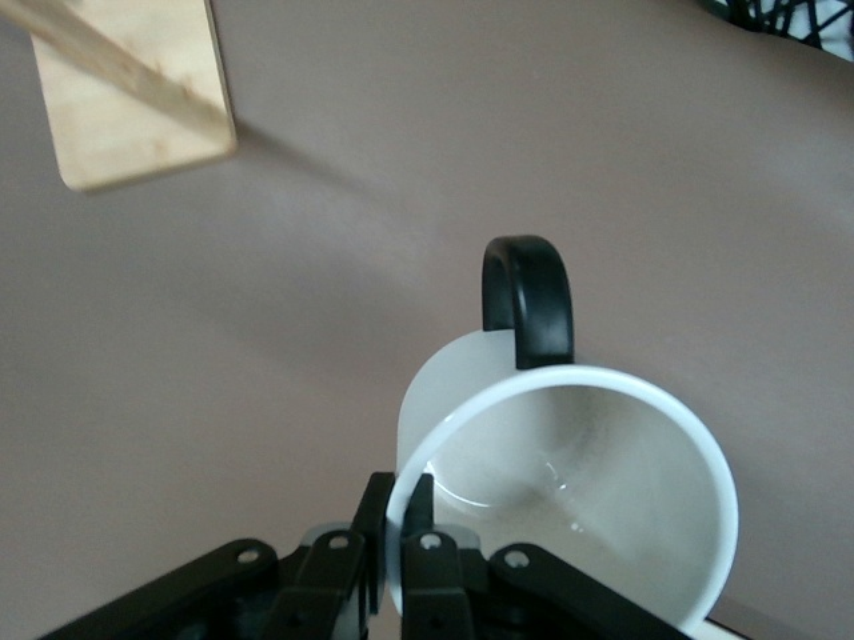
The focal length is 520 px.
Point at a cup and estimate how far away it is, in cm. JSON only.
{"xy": [579, 460], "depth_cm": 19.6}
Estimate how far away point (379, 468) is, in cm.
43.6
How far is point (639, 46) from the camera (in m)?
0.407
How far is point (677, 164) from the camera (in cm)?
40.6
